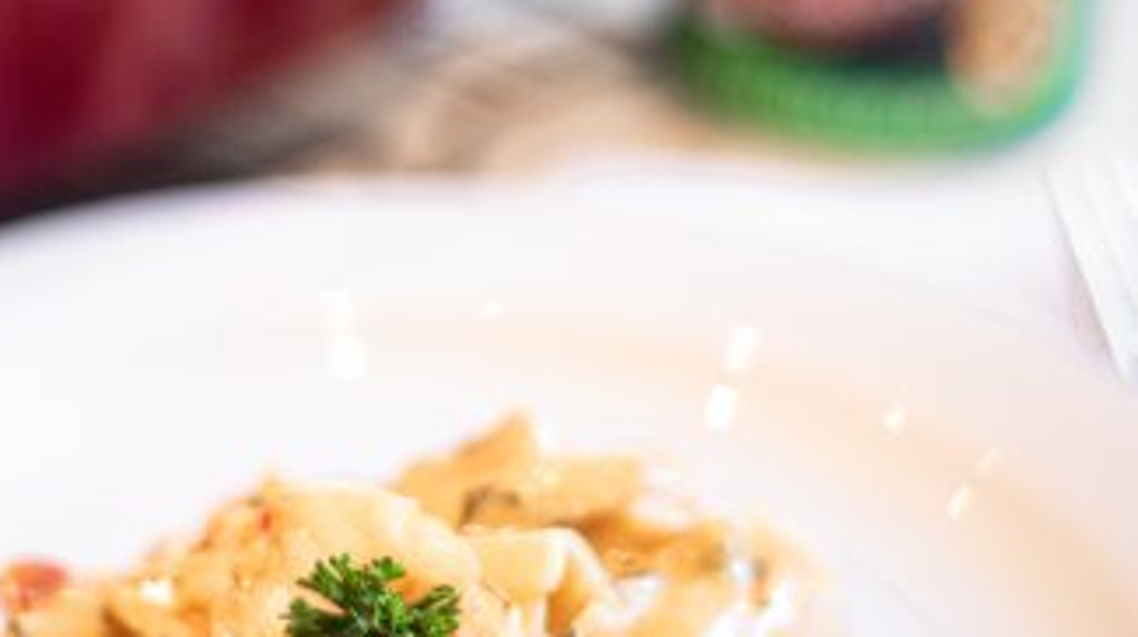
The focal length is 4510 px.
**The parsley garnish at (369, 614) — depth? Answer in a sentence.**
It's 0.575 m away.

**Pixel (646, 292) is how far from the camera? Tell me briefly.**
Looks like 0.705 m.

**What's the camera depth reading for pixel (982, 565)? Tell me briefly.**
About 0.645 m from the camera.

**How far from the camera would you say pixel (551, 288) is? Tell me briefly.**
0.711 m from the camera.

